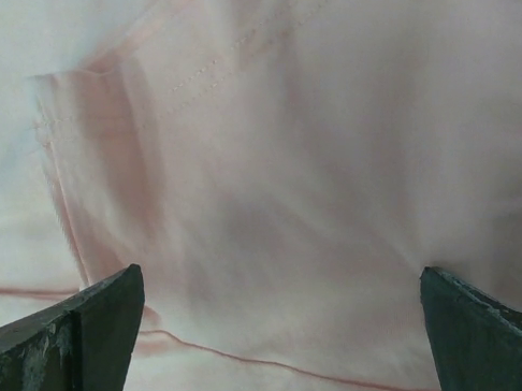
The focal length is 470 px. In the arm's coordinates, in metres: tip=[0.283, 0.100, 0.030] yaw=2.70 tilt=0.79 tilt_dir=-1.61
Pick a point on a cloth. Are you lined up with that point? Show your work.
Cloth: pixel (327, 120)
Spot straight below the gripper: (299, 264)
Offset right in the image ≈ 0.011 m
Offset up in the image ≈ 0.049 m
Image right, in the arm's axes = (cos(yaw), sin(yaw)) = (cos(2.70), sin(2.70)) = (-0.904, 0.427)
Image up, in the arm's axes = (-sin(yaw), cos(yaw)) = (-0.427, -0.904)
Move = offset right * image right + offset up * image up = 0.011 * (-0.904, 0.427) + 0.049 * (-0.427, -0.904) = (-0.031, -0.040) m
New position = tip + move = (0.283, 0.100) + (-0.031, -0.040) = (0.252, 0.060) m
Distance to move = sqrt((-0.031)^2 + (-0.040)^2) = 0.051 m
Lined up (within 0.02 m)? 0.051 >= 0.02, so no
